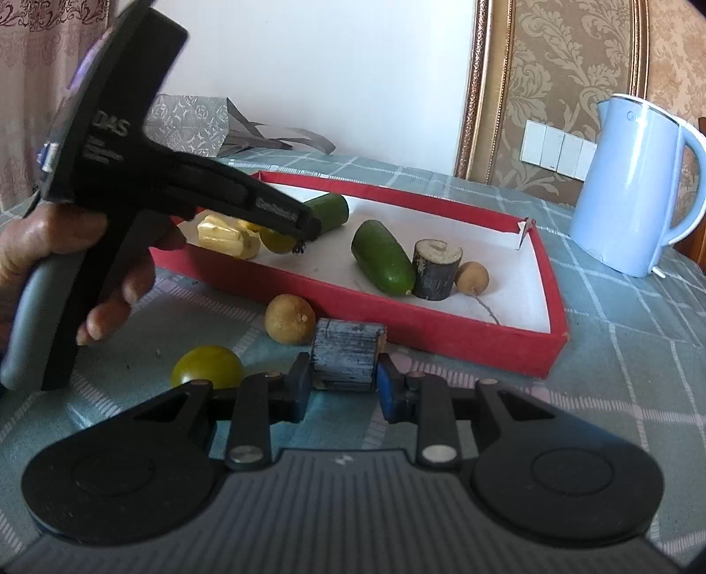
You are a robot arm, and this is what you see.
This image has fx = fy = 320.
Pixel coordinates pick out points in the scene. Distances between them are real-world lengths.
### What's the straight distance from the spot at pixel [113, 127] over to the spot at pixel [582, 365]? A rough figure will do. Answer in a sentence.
Taking depth into account, the spot at pixel [113, 127] and the spot at pixel [582, 365] are 29 cm apart.

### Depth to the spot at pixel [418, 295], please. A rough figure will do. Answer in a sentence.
Seen from the camera, the spot at pixel [418, 295] lies at a depth of 24 cm.

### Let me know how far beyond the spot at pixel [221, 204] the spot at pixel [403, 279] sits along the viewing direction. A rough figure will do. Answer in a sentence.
How much farther the spot at pixel [403, 279] is than the spot at pixel [221, 204] from the camera: 9 cm.

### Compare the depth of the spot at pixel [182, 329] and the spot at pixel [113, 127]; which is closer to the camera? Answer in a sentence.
Of the two, the spot at pixel [182, 329] and the spot at pixel [113, 127], the one nearest the camera is the spot at pixel [113, 127].

